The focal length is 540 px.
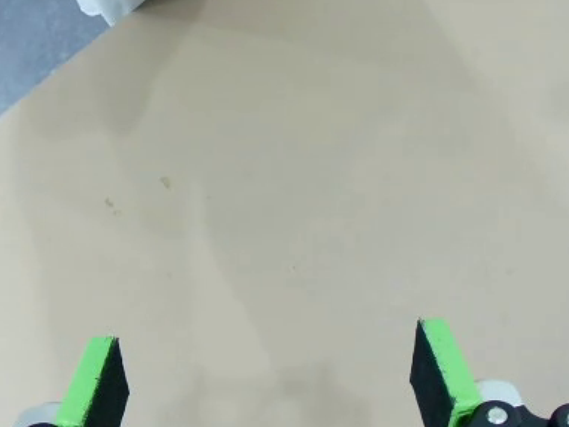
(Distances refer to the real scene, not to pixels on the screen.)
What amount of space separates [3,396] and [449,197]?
44.7 centimetres

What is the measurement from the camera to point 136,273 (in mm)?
462

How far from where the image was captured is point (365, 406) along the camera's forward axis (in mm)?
413

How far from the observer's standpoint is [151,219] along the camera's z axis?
47.1cm

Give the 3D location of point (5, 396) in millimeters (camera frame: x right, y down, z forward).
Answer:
(-262, 184, 452)

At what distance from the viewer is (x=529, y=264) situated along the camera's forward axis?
16.47 inches

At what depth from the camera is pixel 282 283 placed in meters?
0.444

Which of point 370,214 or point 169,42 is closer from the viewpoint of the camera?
point 370,214

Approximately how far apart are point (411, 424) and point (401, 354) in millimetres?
58

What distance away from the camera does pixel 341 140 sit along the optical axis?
463 mm

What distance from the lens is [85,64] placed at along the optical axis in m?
0.517

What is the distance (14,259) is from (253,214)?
0.242 metres

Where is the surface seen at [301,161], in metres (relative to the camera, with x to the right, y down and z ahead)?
(0.015, -0.045, 0.465)

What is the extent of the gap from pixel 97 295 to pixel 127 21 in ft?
0.928

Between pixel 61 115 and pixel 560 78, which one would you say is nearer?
pixel 560 78

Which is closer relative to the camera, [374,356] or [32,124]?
[374,356]

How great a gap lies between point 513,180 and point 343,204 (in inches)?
5.87

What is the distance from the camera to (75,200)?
0.485m

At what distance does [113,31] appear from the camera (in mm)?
521

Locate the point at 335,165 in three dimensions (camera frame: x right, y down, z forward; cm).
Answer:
(4.4, -4.0, 45.9)

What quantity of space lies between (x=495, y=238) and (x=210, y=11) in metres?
0.345
